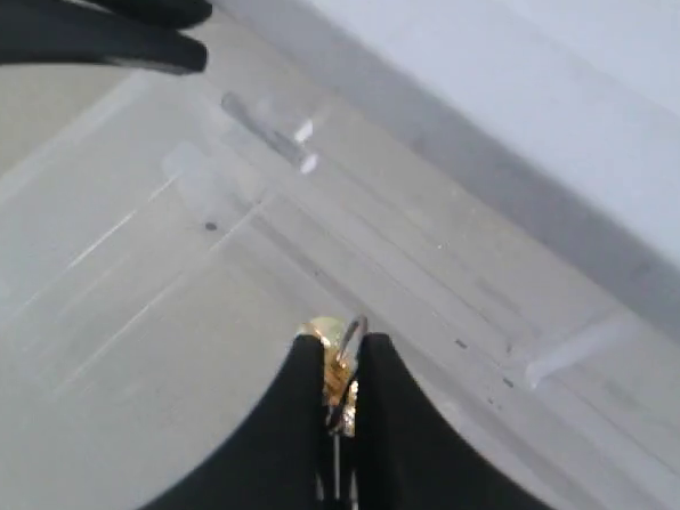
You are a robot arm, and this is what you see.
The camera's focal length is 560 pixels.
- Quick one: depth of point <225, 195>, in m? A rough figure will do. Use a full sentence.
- Point <225, 195> sits 0.34 m from the camera.
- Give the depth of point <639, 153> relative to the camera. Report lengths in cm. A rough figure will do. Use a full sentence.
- In this image, the depth of point <639, 153> is roughly 8 cm.
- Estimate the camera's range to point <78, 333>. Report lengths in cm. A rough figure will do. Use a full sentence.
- The range from the camera to point <78, 333> is 32 cm.
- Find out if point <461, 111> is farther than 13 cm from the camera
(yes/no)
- No.
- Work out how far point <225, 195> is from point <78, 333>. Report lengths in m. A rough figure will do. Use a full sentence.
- Point <225, 195> and point <78, 333> are 0.11 m apart.
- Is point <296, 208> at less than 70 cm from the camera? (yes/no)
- Yes.
